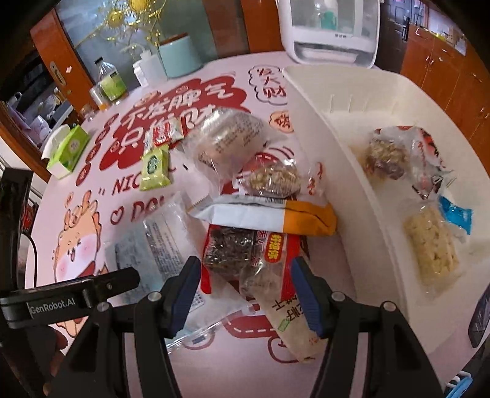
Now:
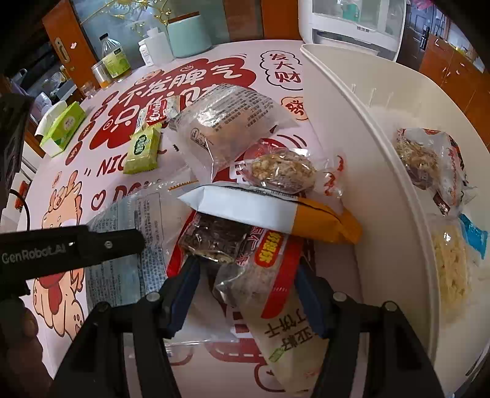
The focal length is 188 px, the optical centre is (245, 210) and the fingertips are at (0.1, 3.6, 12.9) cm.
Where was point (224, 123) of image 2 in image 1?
[225, 146]
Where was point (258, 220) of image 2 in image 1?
[257, 226]
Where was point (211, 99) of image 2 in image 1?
[211, 124]
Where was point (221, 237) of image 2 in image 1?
[235, 247]
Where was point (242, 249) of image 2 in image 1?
[253, 253]
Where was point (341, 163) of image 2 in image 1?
[321, 167]
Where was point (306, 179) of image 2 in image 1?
[293, 184]
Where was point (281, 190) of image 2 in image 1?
[274, 196]
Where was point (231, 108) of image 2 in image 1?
[229, 132]
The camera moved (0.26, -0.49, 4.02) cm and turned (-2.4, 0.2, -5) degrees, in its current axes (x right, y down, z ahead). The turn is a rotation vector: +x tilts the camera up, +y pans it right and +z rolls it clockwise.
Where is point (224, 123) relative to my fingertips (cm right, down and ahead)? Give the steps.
Same point in image 1: (225, 146)
Lens distortion: too large to triangulate
Depth by eye ≈ 15.3 cm
Right of the camera ≈ -1.8 cm
Down from the camera ≈ -7.7 cm
Offset = (right, down, depth) - fingertips = (-1.8, -7.7, 15.3) - (0.1, 3.6, 12.9) = (-1.9, -11.3, 2.4) cm
Between the fingers? no
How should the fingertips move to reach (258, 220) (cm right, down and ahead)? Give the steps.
Same point in image 1: (257, 226)
Lens distortion: small
With the camera's turn undone = (257, 226) rotated by (2.4, -0.2, 5) degrees = (255, 219)
Disparity in x = 255 - 258 = -3 px, too small to triangulate
Depth by eye ≈ 11.1 cm
Right of the camera = (x - centre x) · depth / focal length = (258 - 245) · 11.1 / 188 = 0.8 cm
Down from the camera = (y - centre y) · depth / focal length = (220 - 210) · 11.1 / 188 = 0.6 cm
Offset = (right, down, depth) - fingertips = (0.8, 0.6, 11.1) - (0.1, 3.6, 12.9) = (0.7, -3.0, -1.8) cm
Between the fingers? no
